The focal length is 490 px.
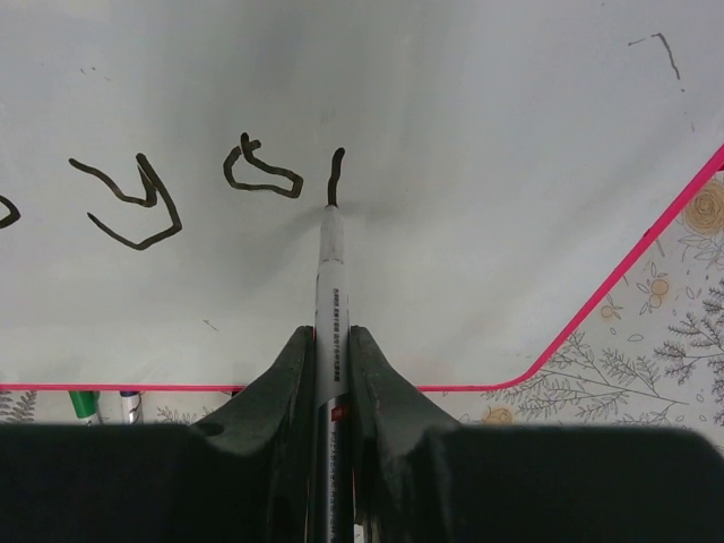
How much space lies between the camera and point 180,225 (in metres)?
0.177

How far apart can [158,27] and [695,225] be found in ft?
1.198

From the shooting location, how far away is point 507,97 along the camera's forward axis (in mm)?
150

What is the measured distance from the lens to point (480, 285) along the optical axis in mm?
219

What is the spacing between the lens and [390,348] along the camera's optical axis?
0.836ft

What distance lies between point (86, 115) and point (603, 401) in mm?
351

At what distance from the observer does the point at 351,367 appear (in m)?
0.116

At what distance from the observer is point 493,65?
0.141 metres

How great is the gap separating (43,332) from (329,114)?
173 millimetres

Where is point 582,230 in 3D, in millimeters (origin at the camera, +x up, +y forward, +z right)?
(16, 198, 86)

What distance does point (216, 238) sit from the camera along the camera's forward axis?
18.3 cm

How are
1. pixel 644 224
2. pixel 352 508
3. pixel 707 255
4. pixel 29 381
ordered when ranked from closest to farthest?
pixel 352 508 < pixel 644 224 < pixel 29 381 < pixel 707 255

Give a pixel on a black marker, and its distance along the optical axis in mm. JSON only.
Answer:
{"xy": [330, 294], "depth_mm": 145}

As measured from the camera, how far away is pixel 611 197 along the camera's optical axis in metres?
0.185

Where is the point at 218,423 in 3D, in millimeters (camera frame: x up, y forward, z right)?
(-23, 74, -22)

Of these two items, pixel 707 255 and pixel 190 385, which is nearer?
pixel 190 385

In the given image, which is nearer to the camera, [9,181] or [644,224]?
[9,181]

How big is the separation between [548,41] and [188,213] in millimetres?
126
